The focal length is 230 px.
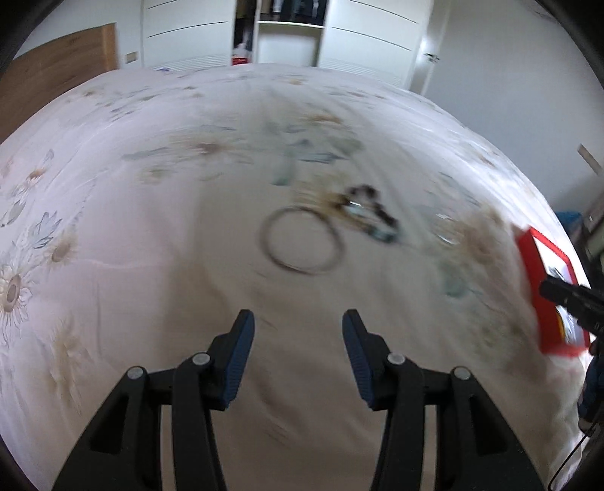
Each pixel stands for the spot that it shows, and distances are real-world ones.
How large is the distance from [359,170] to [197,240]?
0.197 metres

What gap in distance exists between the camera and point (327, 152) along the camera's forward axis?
10.94 inches

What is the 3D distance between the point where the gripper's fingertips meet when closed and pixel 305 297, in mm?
43

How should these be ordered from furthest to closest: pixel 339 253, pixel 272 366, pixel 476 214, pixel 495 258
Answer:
pixel 476 214, pixel 495 258, pixel 339 253, pixel 272 366

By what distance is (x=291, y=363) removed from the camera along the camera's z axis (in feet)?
0.461

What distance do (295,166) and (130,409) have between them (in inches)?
10.43

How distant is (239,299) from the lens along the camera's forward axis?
0.162 meters

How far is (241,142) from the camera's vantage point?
11.29 inches

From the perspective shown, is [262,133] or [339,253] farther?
[262,133]

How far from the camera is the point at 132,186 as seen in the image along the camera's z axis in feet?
0.669

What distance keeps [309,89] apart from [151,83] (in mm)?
653

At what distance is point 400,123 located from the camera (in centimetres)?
42.0

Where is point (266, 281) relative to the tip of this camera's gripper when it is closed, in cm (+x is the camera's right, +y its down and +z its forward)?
(-2.5, -1.4, 4.5)

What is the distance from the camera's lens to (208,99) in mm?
412

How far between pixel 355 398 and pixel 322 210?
0.555ft

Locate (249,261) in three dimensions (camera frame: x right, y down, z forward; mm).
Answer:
(-40, 5, 183)

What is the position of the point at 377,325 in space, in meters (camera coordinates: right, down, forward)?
(0.061, 0.055, 0.168)

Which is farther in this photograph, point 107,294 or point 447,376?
point 107,294

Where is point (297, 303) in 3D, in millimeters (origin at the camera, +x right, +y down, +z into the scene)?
(-1, 36, 169)

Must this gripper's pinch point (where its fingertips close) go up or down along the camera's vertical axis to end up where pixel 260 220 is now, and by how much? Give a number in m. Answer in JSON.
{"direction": "up", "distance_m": 0.066}

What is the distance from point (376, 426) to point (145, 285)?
0.641 ft

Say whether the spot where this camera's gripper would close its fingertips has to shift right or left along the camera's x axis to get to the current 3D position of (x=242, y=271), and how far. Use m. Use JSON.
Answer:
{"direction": "left", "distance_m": 0.044}

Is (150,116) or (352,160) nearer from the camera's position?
(352,160)

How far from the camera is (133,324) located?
13.2cm

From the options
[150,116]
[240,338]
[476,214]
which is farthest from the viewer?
[150,116]

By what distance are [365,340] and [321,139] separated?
289 millimetres

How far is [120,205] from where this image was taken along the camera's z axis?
0.190m
